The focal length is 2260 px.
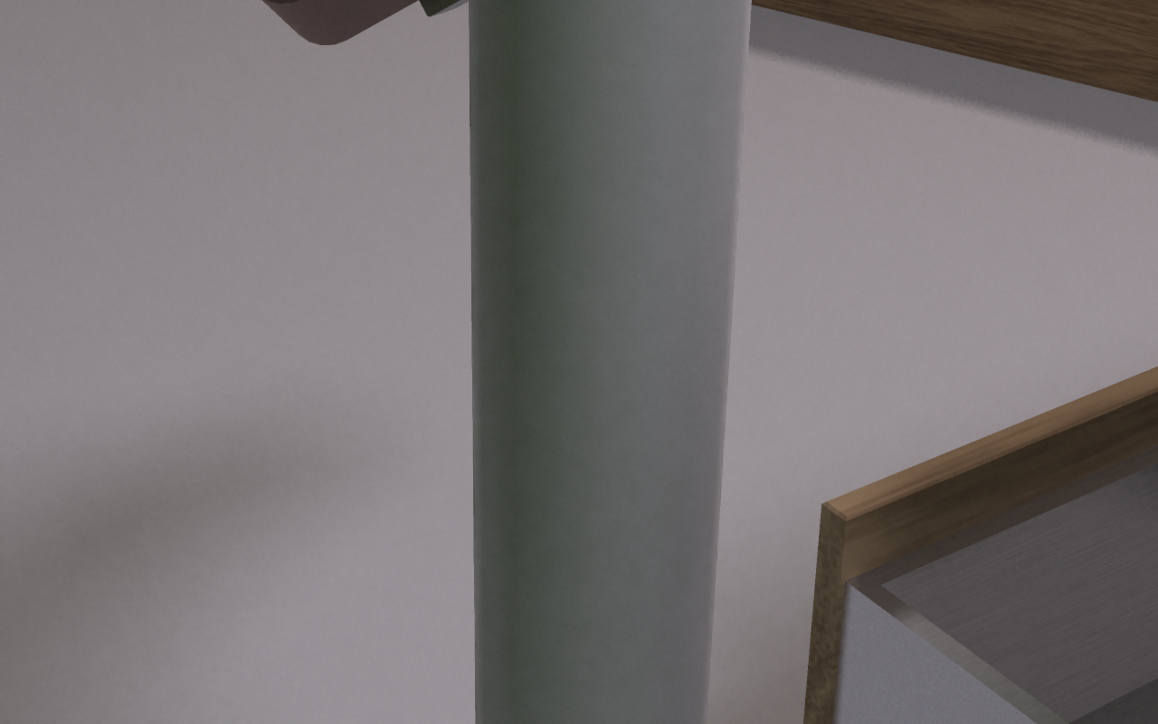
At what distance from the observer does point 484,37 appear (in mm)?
420

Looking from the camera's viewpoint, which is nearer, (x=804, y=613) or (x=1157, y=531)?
(x=1157, y=531)

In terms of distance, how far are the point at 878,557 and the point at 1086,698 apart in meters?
0.147

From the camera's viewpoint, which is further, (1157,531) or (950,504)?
(1157,531)

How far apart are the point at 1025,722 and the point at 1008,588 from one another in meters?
0.104

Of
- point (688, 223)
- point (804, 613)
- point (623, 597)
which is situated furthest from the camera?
point (804, 613)

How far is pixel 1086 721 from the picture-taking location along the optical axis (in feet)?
2.744

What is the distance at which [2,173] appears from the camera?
1269 mm

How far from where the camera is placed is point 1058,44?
139.8cm

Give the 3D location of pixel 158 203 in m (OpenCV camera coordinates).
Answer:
(-0.230, -0.087, 1.240)

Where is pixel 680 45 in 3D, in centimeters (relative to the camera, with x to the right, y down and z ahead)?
(1.8, -5.7, 40.9)

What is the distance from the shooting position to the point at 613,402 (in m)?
0.447

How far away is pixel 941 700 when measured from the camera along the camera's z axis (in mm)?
707

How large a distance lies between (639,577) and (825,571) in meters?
0.274

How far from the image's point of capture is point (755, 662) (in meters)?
0.897

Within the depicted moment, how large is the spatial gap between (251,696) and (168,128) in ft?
1.750

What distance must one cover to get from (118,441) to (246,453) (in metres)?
0.060

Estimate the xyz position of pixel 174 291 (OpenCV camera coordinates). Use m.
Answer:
(-0.206, -0.036, 1.153)

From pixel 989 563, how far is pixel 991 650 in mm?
40

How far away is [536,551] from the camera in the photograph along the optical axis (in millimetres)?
470

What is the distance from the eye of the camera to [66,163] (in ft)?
4.203

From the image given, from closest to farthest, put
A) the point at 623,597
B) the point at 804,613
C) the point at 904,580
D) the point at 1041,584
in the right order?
1. the point at 623,597
2. the point at 904,580
3. the point at 1041,584
4. the point at 804,613
